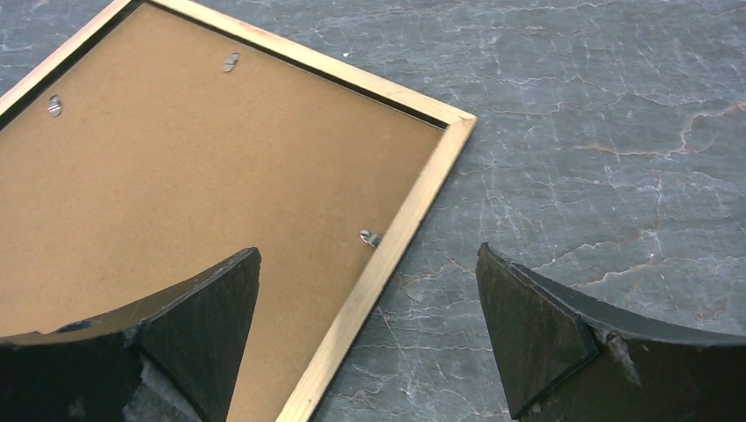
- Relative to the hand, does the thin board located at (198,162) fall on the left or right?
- Left for the thin board located at (198,162).
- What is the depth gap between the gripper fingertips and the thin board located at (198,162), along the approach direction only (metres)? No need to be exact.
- About 0.12 m.
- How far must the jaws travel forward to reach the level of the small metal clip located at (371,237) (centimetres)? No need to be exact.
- Around 7 cm forward.
